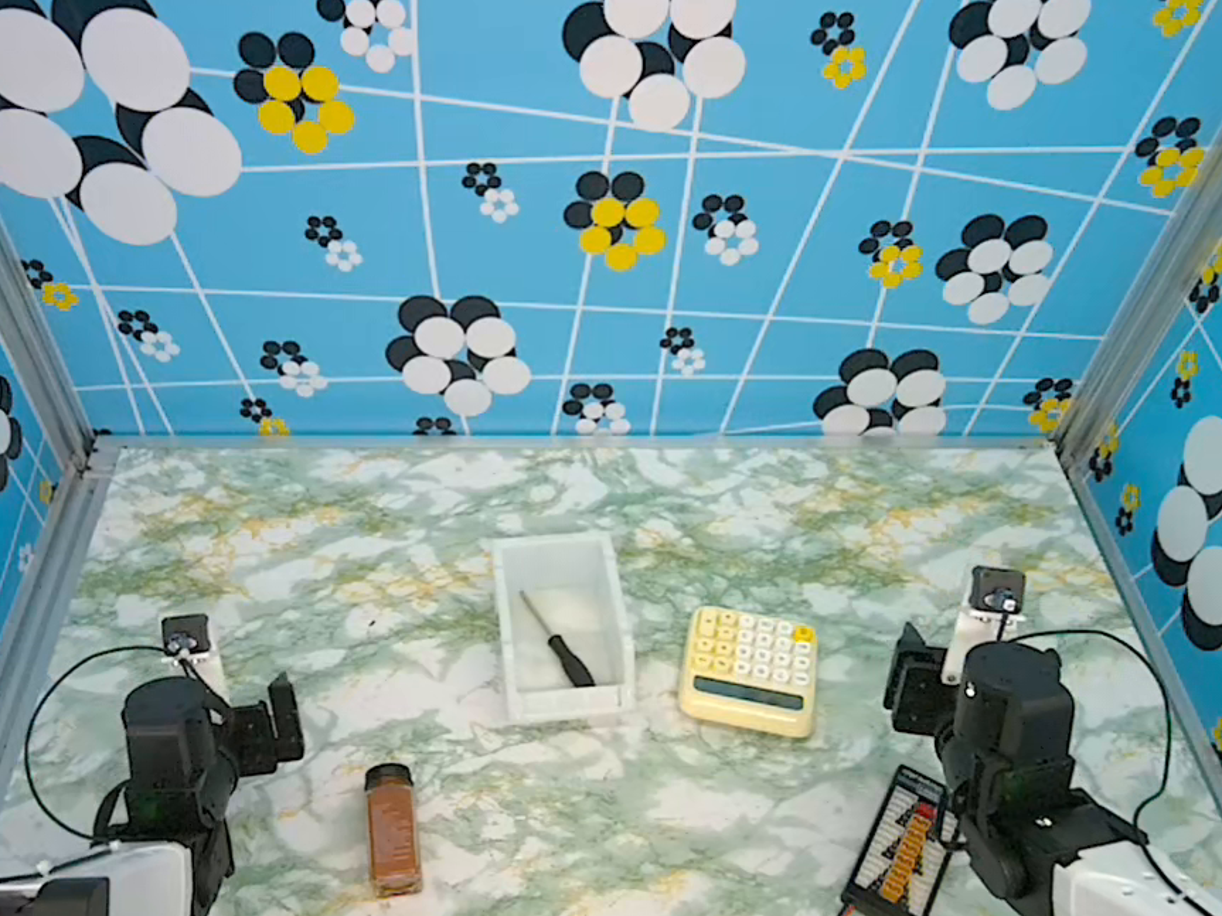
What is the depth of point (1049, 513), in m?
1.154
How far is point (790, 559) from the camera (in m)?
1.118
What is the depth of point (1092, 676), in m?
1.023
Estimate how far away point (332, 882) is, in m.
0.900
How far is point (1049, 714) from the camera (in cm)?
63.6
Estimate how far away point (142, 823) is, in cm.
72.5
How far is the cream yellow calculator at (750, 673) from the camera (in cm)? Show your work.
Actual span ≈ 12.1 cm
Edges: (744, 733), (757, 613)
Span in pixels = √((757 - 744)² + (733 - 613)²) = 121 px
Focal length ≈ 1040 px
Depth = focal length × actual span / span in pixels = 1040 × 12.1 / 121 = 104.0 cm
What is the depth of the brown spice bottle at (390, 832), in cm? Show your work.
Actual span ≈ 11.8 cm
Edges: (390, 762), (390, 902)
Span in pixels = 902 - 762 = 140 px
Depth = focal length × actual span / span in pixels = 1040 × 11.8 / 140 = 87.7 cm
